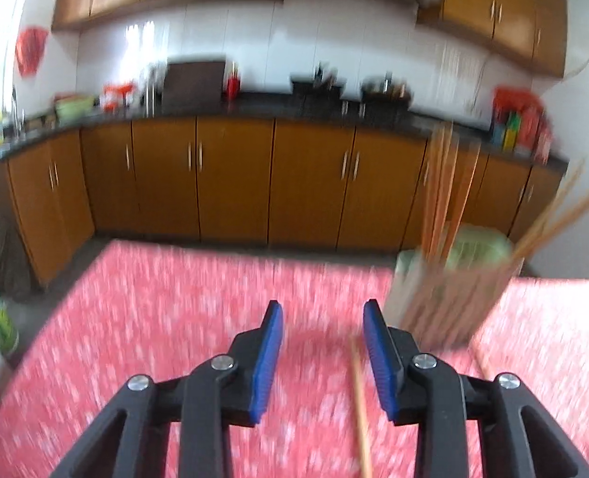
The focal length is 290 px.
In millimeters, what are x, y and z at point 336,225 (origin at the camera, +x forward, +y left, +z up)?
(1478, -218, 68)

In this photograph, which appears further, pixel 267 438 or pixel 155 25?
pixel 155 25

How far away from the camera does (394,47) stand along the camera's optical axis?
4.765 ft

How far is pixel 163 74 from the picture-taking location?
4.846 ft

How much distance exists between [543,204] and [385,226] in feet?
3.855

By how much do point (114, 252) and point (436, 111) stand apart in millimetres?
1982

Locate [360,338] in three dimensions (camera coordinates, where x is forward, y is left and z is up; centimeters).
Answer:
(32.1, -7.8, -12.0)

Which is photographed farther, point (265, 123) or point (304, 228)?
point (304, 228)

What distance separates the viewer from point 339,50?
1.487 meters

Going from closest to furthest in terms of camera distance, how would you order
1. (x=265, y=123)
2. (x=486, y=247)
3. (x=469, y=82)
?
1. (x=486, y=247)
2. (x=265, y=123)
3. (x=469, y=82)

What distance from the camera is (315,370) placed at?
28.0cm

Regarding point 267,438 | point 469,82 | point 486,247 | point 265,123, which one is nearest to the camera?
point 267,438

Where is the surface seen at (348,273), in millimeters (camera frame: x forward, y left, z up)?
(432, -83, -54)

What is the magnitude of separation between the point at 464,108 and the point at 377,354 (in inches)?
84.80

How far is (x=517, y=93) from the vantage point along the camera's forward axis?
4.593ft

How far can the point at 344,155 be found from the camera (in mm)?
1289

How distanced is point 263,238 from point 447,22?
1.639m

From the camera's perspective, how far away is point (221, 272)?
0.411 meters

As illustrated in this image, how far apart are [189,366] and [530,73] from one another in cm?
263.2

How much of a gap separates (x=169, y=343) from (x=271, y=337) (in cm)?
25.2

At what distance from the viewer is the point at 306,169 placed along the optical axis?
1.326 metres

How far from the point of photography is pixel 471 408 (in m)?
0.058
